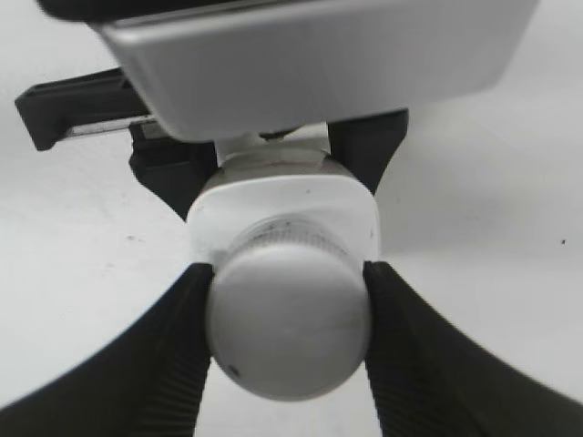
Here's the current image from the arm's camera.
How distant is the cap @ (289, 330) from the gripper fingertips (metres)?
0.022
